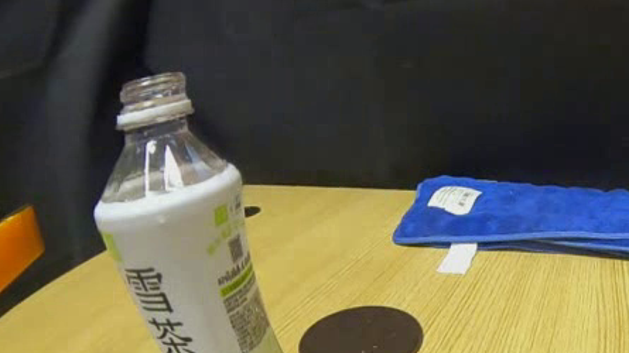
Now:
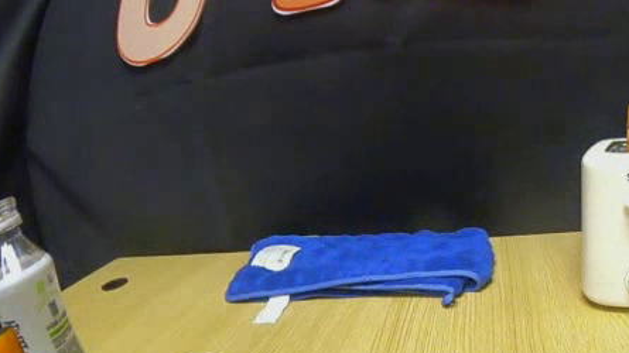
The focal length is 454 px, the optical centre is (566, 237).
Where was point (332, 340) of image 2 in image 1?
[546, 302]
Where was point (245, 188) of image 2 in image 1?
[417, 124]
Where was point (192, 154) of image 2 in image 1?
[357, 82]
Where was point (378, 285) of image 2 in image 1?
[586, 245]
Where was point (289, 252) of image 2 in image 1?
[469, 195]
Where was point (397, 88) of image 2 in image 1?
[615, 38]
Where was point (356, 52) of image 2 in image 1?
out of view
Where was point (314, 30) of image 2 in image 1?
out of view
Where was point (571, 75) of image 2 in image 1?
out of view
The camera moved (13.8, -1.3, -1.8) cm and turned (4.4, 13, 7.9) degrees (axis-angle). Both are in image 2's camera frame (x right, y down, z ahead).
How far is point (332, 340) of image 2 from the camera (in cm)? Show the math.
Same point in image 1: (546, 302)
Lens distortion: too large to triangulate
Depth by eye ≈ 39.8 cm
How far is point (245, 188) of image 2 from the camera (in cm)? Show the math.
Same point in image 1: (417, 124)
Lens distortion: too large to triangulate
Depth by eye ≈ 60.9 cm
